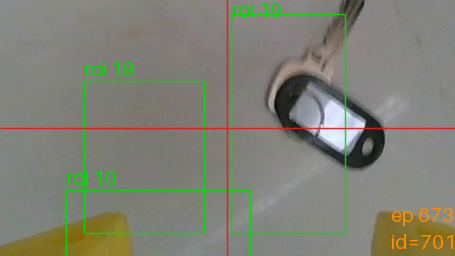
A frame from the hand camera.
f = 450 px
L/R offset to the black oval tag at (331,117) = right: 3.0 centimeters
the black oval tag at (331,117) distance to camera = 17.0 centimeters
